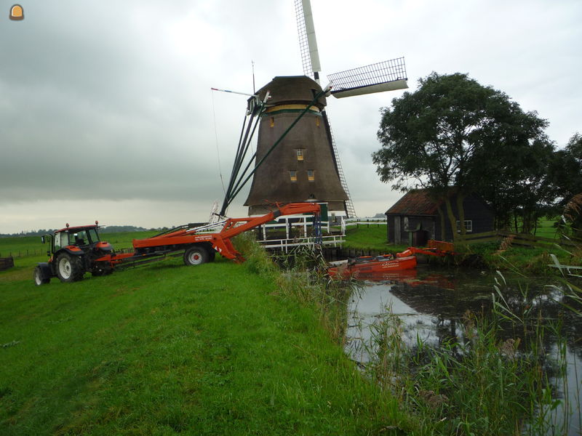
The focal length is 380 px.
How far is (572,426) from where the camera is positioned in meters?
5.07

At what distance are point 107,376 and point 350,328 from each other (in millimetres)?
5341

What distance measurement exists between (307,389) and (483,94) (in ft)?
64.0

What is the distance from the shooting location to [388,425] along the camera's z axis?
3.86m

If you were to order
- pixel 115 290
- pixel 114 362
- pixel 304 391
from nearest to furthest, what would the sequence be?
pixel 304 391
pixel 114 362
pixel 115 290

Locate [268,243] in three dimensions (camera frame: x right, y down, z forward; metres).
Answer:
(-1.37, 1.54, 22.47)

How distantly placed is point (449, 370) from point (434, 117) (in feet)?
51.0

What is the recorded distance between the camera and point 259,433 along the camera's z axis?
3.76 meters

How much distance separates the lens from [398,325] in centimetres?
605

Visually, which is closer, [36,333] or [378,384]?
[378,384]

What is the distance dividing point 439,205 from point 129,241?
30.8 m

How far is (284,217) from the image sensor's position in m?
23.6

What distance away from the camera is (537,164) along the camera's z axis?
62.3 feet

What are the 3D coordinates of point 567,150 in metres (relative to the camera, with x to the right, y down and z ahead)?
(14.86, -3.65, 20.22)

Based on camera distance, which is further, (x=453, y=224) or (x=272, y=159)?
(x=272, y=159)

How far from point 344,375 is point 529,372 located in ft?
7.02

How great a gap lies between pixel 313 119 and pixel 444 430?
24671mm

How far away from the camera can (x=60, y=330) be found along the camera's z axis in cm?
834

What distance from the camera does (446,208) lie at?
24.7 metres

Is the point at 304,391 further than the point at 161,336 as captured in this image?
No

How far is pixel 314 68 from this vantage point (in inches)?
1089

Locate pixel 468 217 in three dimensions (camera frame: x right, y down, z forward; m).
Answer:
(11.77, -0.02, 24.92)

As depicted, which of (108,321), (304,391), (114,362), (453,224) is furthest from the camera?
(453,224)
